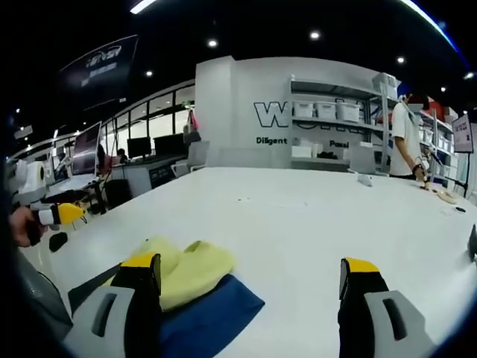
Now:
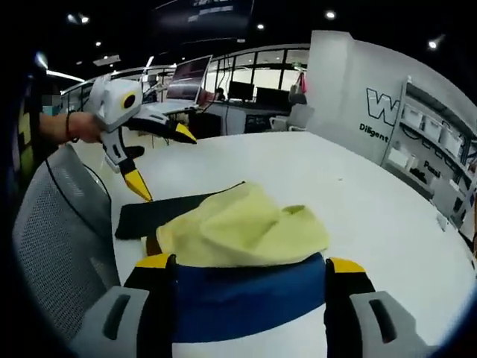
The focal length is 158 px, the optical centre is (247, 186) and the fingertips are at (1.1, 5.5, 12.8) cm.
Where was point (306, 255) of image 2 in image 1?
[216, 280]
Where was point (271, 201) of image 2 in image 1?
[172, 248]
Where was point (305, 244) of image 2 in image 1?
[209, 272]
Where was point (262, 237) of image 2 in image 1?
[166, 280]
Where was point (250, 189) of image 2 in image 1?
[151, 244]
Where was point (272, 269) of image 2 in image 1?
[192, 304]
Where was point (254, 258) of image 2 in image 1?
[166, 301]
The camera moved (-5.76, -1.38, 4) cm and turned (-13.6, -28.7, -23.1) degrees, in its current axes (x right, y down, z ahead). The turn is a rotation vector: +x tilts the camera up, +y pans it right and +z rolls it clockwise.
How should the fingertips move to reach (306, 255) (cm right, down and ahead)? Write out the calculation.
In image 1: (216, 280)
Lens distortion: too large to triangulate
Estimated depth: about 18.0 cm
Right of the camera: about 7.6 cm
Down from the camera: about 8.9 cm
Offset = (right, down, depth) - fingertips = (7.6, 8.9, 18.0) - (1.1, 5.5, 12.8) = (6.5, 3.4, 5.2) cm
If I closed now, would that point be between the fingertips? no
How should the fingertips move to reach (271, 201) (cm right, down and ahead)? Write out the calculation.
In image 1: (172, 248)
Lens distortion: too large to triangulate
Estimated depth: about 25.6 cm
Right of the camera = (x - centre x) * depth / focal length = (271 - 247) * 25.6 / 158 = 3.9 cm
Down from the camera = (y - centre y) * depth / focal length = (201 - 186) * 25.6 / 158 = 2.4 cm
Offset = (right, down, depth) - fingertips = (3.9, 2.4, 25.6) - (1.1, 5.5, 12.8) = (2.8, -3.1, 12.8) cm
If I closed now, would that point be between the fingertips? no
